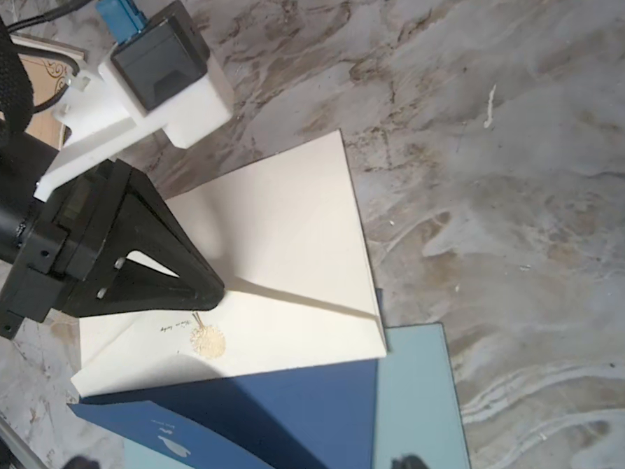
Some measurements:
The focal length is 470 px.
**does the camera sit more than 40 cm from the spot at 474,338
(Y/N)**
N

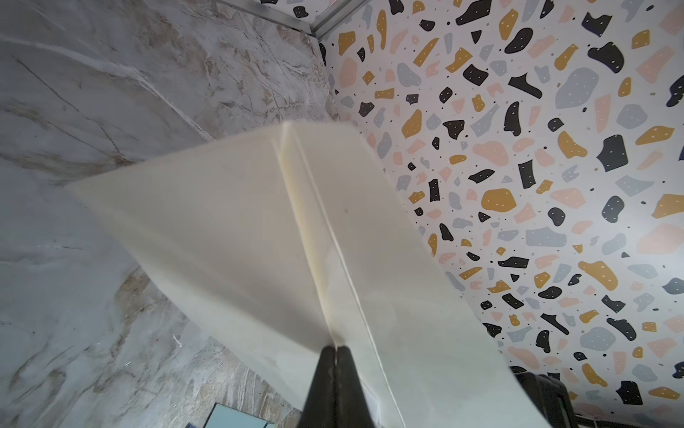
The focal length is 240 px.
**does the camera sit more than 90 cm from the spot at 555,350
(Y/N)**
N

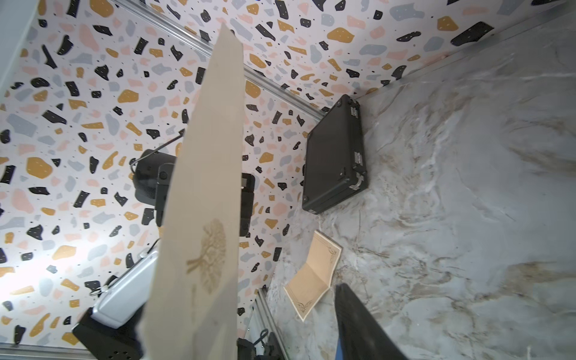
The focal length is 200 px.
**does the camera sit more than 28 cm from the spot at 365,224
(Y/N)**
Y

